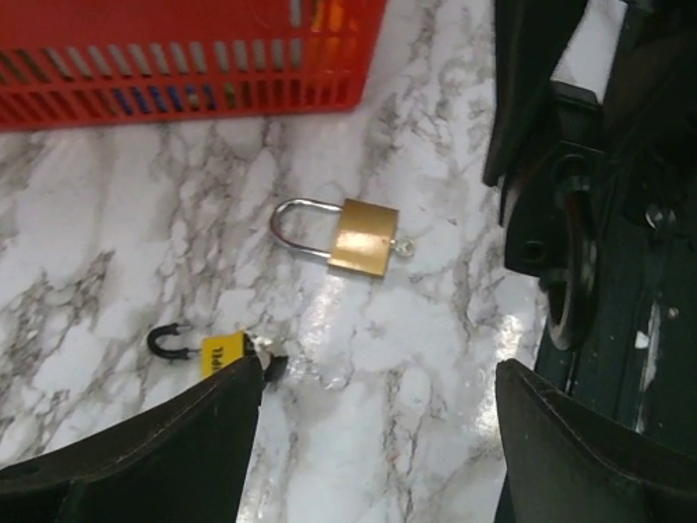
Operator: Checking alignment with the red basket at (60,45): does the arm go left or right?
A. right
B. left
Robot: B
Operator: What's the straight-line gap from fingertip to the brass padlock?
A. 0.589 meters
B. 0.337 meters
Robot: B
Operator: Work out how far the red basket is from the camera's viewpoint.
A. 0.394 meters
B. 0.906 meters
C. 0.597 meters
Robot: A
